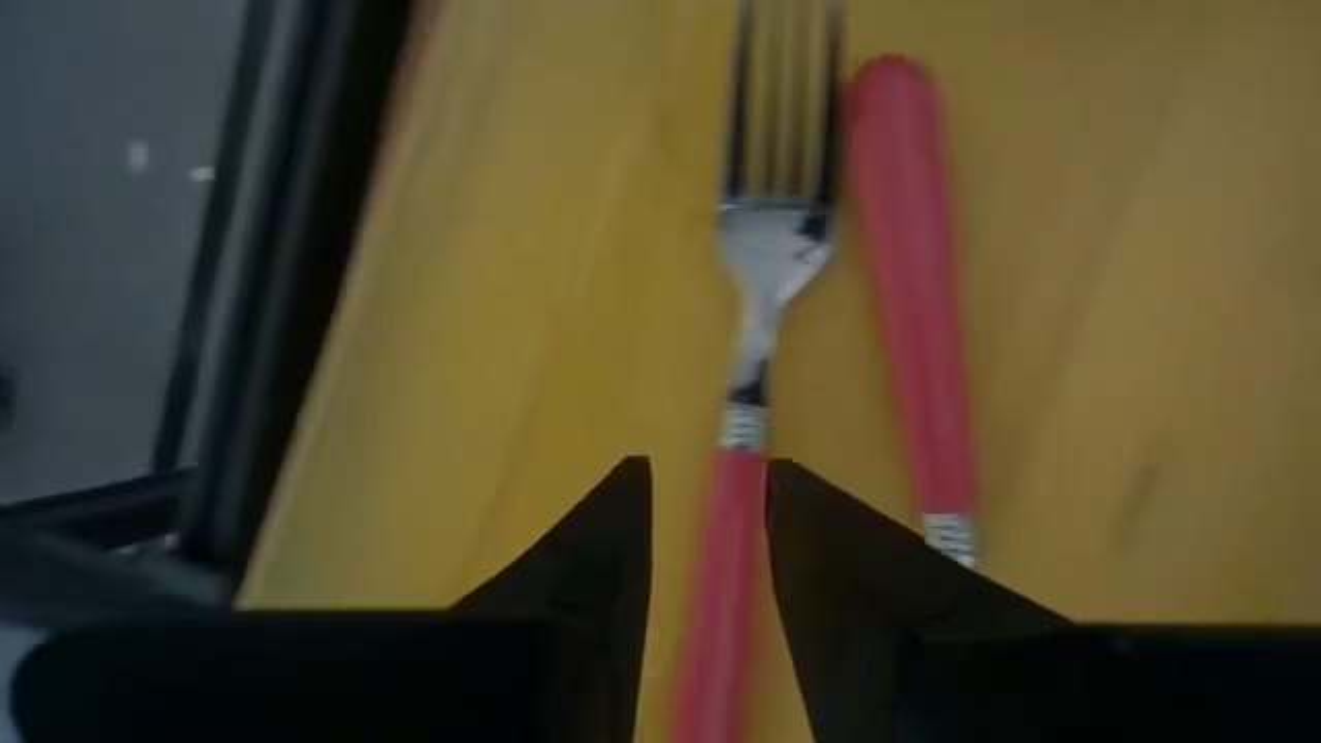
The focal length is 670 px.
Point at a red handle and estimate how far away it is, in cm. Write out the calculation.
Location: (717, 630)
Opposite edges: (691, 594), (753, 600)
Size in the image = √((753 - 691)² + (600 - 594)²) = 62 px
True size ≈ 1.4 cm
Depth = focal length × true size / size in the image = 670 × 1.4 / 62 = 15.1 cm
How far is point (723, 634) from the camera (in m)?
0.15
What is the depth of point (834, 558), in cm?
7.7
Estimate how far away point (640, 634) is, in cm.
8.2
